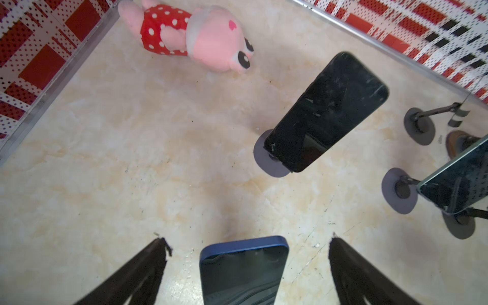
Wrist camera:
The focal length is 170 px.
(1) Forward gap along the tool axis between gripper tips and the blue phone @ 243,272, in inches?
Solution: 0.9 in.
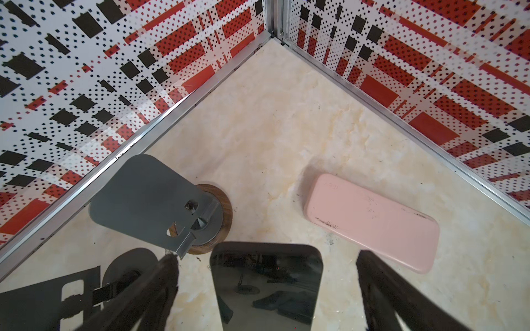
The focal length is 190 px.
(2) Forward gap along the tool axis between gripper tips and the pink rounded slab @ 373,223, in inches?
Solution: 4.6 in.
